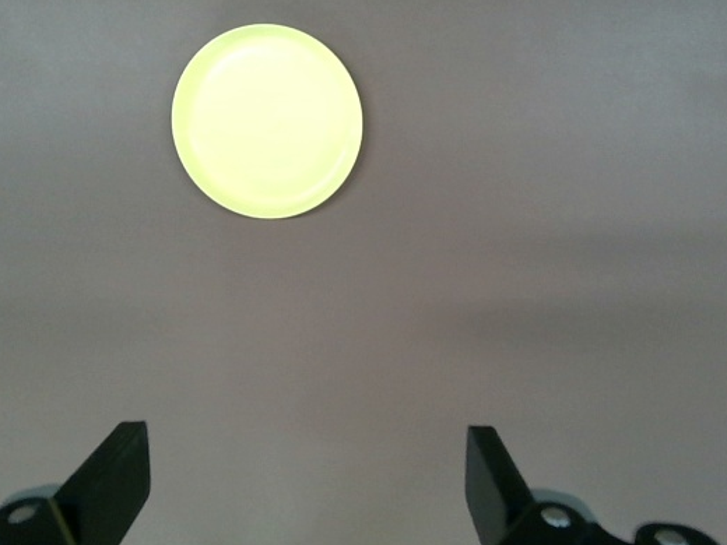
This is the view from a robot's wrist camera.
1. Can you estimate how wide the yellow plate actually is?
roughly 0.185 m
